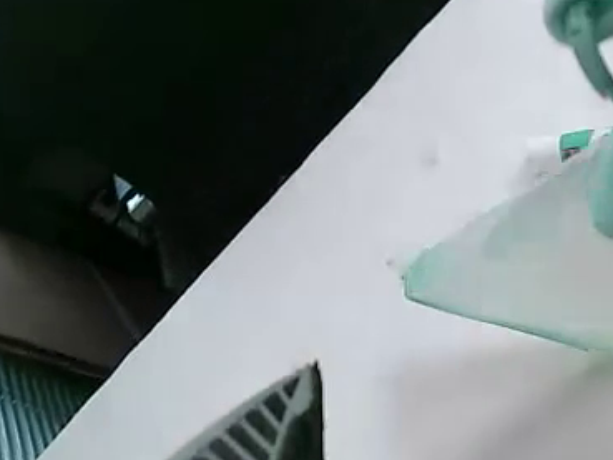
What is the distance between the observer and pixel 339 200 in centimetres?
55.7

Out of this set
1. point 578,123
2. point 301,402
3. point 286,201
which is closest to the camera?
point 301,402

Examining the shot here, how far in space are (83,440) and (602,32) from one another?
59.6 cm

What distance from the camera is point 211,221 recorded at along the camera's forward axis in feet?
3.31

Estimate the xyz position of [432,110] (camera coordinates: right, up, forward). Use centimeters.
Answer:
(9.0, 8.5, 53.3)

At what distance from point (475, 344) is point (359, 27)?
64.9 centimetres

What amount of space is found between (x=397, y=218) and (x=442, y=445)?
168 mm

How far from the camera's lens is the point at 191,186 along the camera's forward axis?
96.6 cm

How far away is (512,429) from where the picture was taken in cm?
36.3

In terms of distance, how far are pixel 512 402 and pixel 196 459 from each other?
298mm

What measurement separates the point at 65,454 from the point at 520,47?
482mm

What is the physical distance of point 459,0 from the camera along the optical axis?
1.881 feet

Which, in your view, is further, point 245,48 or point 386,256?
point 245,48

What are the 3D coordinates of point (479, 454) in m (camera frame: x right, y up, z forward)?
(0.087, -0.114, 0.369)

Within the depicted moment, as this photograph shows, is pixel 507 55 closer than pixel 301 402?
No

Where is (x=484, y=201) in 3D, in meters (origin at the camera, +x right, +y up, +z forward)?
(0.109, 0.018, 0.455)

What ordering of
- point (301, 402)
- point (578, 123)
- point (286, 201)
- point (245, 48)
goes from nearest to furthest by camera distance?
point (301, 402) < point (578, 123) < point (286, 201) < point (245, 48)

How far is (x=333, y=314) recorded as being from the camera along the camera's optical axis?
1.644 feet

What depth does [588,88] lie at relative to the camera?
0.44 meters

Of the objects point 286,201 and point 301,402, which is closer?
point 301,402

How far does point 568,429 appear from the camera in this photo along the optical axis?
34.2 cm

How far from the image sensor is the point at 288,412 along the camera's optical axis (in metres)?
0.12

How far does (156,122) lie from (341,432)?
21.63 inches
